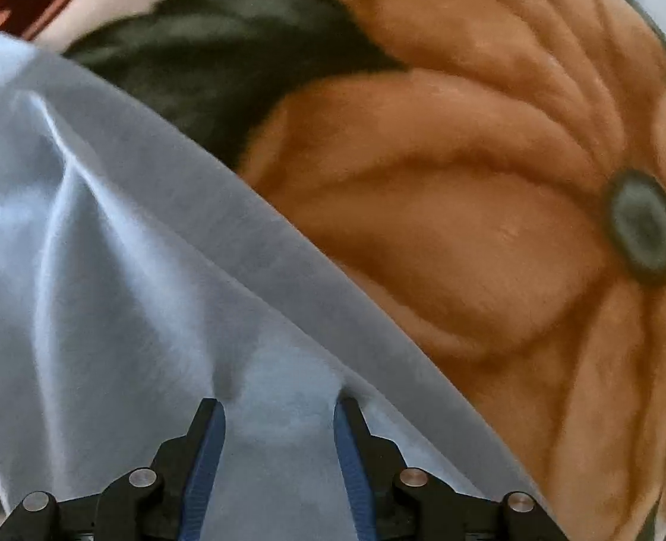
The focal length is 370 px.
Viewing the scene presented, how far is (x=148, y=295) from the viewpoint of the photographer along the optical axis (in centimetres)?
12.7

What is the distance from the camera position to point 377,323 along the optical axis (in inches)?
5.22

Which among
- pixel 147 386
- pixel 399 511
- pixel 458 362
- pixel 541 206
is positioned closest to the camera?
pixel 399 511

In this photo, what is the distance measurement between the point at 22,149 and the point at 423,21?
229 mm

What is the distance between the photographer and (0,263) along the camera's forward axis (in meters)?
0.127

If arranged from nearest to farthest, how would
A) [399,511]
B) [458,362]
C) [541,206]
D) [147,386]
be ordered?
1. [399,511]
2. [147,386]
3. [458,362]
4. [541,206]

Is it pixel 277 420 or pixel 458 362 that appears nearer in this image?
pixel 277 420

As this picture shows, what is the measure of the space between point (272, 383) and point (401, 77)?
15.9cm

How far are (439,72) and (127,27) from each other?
0.185 m

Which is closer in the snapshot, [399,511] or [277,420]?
[399,511]

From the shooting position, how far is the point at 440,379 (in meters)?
0.130

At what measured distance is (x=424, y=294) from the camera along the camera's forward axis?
0.501 ft

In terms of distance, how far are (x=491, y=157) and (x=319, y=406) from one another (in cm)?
14.4

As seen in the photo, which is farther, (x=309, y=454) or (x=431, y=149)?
(x=431, y=149)

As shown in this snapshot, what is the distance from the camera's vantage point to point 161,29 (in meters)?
0.165

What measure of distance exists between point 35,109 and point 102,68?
0.046 meters

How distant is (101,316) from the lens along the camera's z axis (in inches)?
4.93

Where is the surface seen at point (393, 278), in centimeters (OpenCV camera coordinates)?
(2.5, 0.3, 15.2)

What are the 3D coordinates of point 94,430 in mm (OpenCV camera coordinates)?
(-93, 62, 112)

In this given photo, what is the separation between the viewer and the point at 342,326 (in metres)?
0.131

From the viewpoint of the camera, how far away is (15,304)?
0.124 metres

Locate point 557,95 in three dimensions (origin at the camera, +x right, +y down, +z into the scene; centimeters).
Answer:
(13.5, -10.6, 16.9)

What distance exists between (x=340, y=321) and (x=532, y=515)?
0.300 feet
